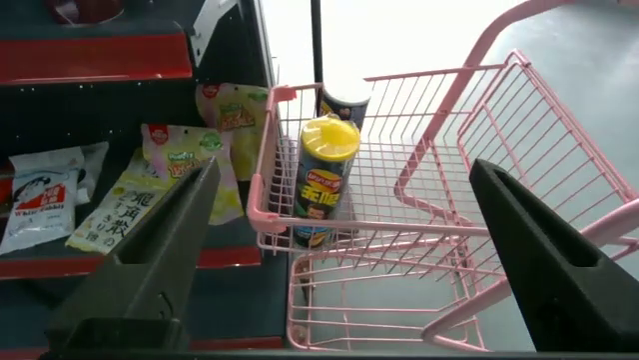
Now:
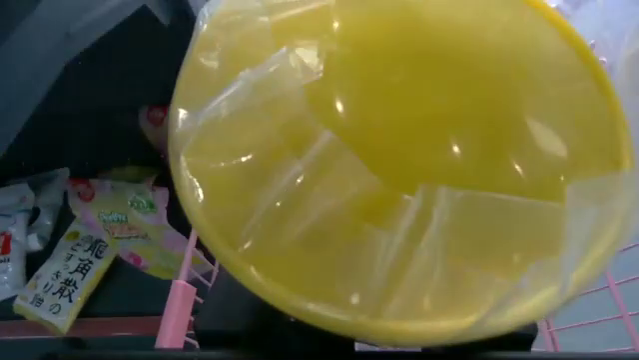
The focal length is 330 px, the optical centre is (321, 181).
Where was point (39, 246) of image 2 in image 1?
[87, 199]
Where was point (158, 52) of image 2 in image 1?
[222, 41]
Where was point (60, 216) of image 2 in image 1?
[99, 181]
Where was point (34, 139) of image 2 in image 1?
[89, 112]
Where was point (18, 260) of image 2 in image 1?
[69, 208]
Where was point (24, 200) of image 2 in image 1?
[74, 163]
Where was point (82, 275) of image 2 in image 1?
[131, 218]
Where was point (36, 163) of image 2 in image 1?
[79, 136]
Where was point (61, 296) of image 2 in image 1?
[114, 232]
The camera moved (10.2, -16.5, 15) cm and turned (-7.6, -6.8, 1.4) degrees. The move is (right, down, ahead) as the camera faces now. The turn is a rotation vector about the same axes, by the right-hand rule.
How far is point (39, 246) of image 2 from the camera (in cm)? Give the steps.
In image 1: (87, 199)
Lens distortion: small
With the camera's turn undone = (87, 199) rotated by (7.6, 6.8, -1.4) degrees = (141, 160)
Shift in x = 141 - 39 = 102 px
Pixels from centre = 141 - 321 = -180 px
Depth = (focal length · move right - pixels from centre · move ahead) / shift = (330 · 10.2 - (-180) · 15) / 102 = (3366 - (-2700)) / 102 = 6066 / 102 = 59.5 cm
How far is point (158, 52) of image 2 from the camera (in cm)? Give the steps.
In image 1: (222, 41)
Lens distortion: small
With the camera's turn undone = (222, 41) rotated by (7.6, 6.8, -1.4) degrees = (254, -7)
Shift in x = 254 - 158 = 96 px
Pixels from centre = 254 - 321 = -67 px
Depth = (focal length · move right - pixels from centre · move ahead) / shift = (330 · 10.2 - (-67) · 15) / 96 = (3366 - (-1005)) / 96 = 4371 / 96 = 45.5 cm
